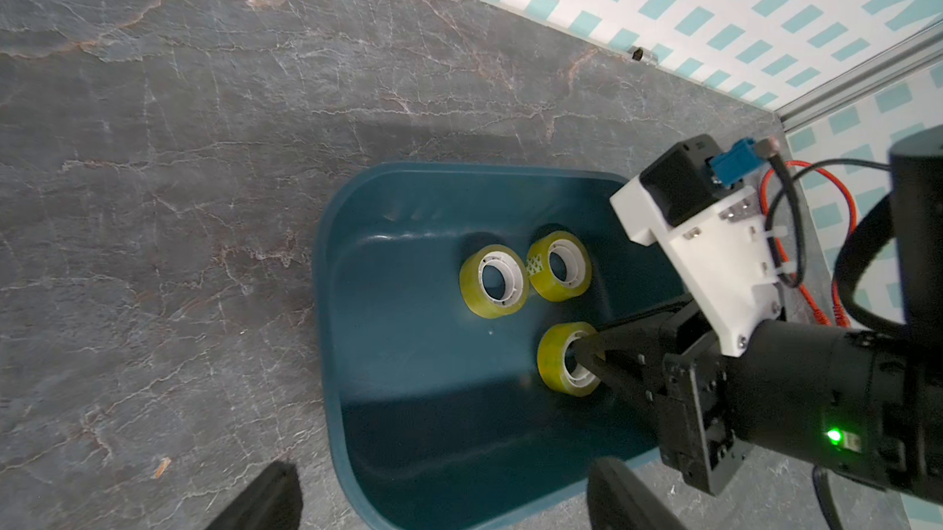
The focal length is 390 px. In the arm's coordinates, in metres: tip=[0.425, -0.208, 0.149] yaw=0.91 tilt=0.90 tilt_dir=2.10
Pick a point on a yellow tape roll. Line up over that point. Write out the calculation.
Yellow tape roll: pixel (577, 383)
Spot straight below the gripper: (332, 445)
Offset right in the image ≈ 0.162 m
Offset up in the image ≈ 0.034 m
Image right, in the arm's axes = (cos(yaw), sin(yaw)) = (cos(0.91), sin(0.91)) = (0.614, 0.790)
Image up, in the arm's axes = (-sin(yaw), cos(yaw)) = (-0.790, 0.614)
Move = offset right × image right + offset up × image up = 0.162 × (0.614, 0.790) + 0.034 × (-0.790, 0.614) = (0.073, 0.149) m
Target = tip + move = (0.425, -0.208) + (0.073, 0.149) = (0.498, -0.059) m
Distance to move = √(0.073² + 0.149²) = 0.166 m
Lined up before the move (within 0.02 m)? 0.166 ≥ 0.02, so no
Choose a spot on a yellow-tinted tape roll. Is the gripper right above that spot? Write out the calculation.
Yellow-tinted tape roll: pixel (558, 289)
Spot straight below the gripper: (332, 445)
Offset right in the image ≈ 0.151 m
Offset up in the image ≈ 0.096 m
Image right, in the arm's axes = (cos(yaw), sin(yaw)) = (cos(0.91), sin(0.91)) = (0.614, 0.790)
Image up, in the arm's axes = (-sin(yaw), cos(yaw)) = (-0.790, 0.614)
Move = offset right × image right + offset up × image up = 0.151 × (0.614, 0.790) + 0.096 × (-0.790, 0.614) = (0.017, 0.178) m
Target = tip + move = (0.425, -0.208) + (0.017, 0.178) = (0.442, -0.030) m
Distance to move = √(0.017² + 0.178²) = 0.179 m
Lined up (within 0.02 m)? 0.179 ≥ 0.02, so no
